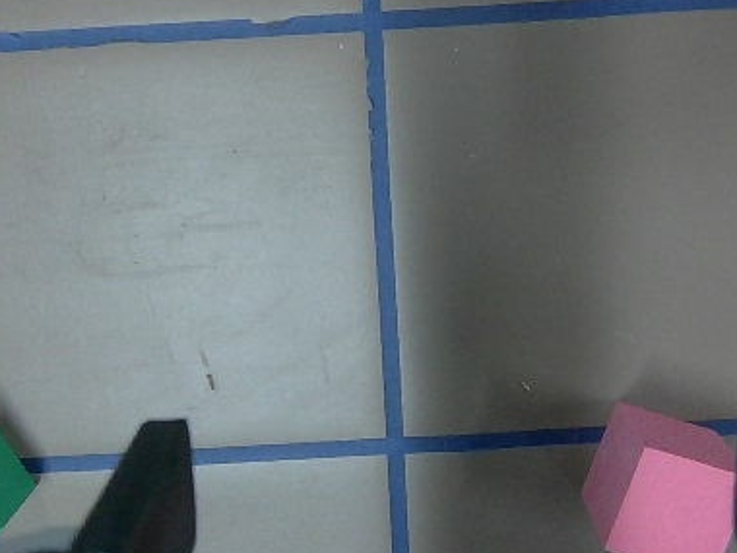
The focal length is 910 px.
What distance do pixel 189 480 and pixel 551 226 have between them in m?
0.368

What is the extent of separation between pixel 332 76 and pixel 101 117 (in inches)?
4.89

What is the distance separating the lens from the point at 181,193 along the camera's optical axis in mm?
489

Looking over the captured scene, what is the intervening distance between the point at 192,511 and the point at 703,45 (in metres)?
0.405

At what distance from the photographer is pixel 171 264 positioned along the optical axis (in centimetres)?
49.8

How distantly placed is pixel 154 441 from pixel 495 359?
382mm

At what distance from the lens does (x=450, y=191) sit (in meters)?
0.484

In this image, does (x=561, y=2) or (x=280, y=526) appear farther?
(x=280, y=526)

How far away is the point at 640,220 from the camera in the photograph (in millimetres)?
485

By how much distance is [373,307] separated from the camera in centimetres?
50.0

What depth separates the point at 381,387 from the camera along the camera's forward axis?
51.1cm

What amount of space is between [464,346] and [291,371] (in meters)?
0.097

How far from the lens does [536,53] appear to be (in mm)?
466

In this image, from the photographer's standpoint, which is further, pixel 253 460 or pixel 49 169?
pixel 253 460

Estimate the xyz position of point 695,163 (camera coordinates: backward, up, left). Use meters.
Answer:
(-0.477, 0.060, -0.175)

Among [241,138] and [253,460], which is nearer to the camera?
[241,138]

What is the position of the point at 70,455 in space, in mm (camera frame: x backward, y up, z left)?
(-526, -100, 168)

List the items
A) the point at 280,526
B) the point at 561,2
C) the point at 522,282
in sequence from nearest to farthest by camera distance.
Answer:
the point at 561,2 < the point at 522,282 < the point at 280,526

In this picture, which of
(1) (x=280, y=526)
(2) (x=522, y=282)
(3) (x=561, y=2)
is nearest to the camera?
(3) (x=561, y=2)

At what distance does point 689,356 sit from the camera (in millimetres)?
501

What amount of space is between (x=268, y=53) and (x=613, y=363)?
0.253 m

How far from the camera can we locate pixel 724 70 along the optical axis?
46.5cm

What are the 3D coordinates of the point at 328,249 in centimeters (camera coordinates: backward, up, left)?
(-49.4, 1.5, 2.1)
